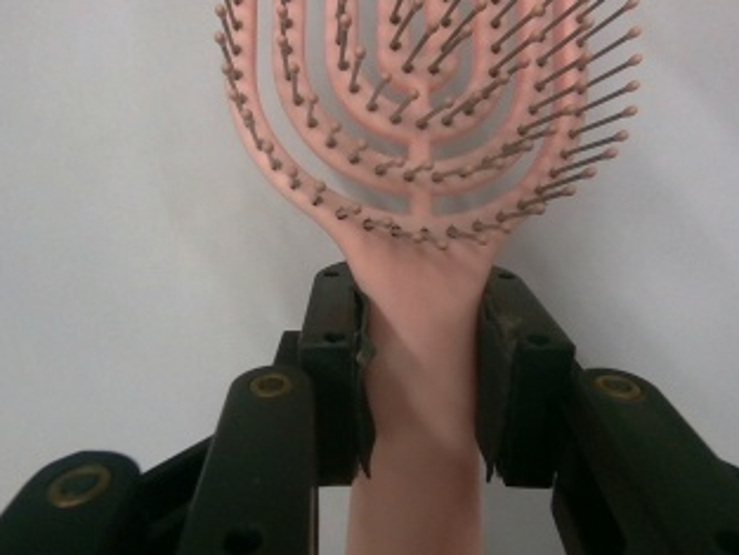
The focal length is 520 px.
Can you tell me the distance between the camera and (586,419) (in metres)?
0.07

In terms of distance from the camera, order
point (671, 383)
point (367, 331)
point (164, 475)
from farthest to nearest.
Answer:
point (671, 383), point (367, 331), point (164, 475)

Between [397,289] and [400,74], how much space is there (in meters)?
0.03

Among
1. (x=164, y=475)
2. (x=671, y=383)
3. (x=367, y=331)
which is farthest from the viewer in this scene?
(x=671, y=383)

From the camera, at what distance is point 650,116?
162 mm

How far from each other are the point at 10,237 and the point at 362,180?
0.428 ft

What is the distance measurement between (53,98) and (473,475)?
0.17 metres

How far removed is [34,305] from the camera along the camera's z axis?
5.90 inches

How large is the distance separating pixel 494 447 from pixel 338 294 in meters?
0.03

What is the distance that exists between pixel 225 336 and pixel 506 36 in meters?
0.11

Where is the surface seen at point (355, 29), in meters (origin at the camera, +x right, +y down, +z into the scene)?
(-0.002, -0.038, 0.078)

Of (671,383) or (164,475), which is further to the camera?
(671,383)

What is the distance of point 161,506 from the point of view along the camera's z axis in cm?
6.2

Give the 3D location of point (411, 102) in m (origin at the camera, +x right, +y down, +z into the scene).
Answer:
(0.007, -0.027, 0.081)

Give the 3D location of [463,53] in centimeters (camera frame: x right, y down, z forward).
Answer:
(1.5, -3.6, 8.2)

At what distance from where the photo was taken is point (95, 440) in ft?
0.47

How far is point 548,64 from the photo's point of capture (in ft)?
0.26

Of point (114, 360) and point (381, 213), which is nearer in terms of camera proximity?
point (381, 213)

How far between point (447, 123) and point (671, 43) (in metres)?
0.13

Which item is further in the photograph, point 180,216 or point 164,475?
point 180,216

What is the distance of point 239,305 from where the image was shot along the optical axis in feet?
0.49

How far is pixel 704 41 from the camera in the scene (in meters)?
0.17

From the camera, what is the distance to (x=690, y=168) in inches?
6.25
